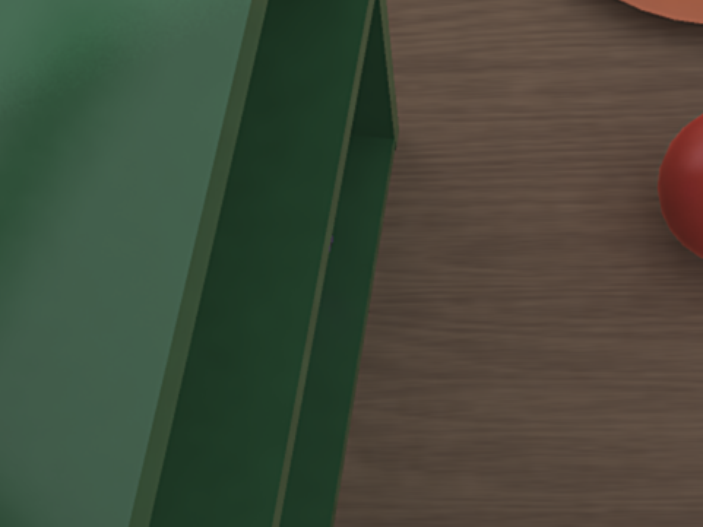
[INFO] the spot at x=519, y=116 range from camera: 21.8 inches
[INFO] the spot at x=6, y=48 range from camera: 9.2 inches
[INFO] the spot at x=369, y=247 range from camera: 20.5 inches
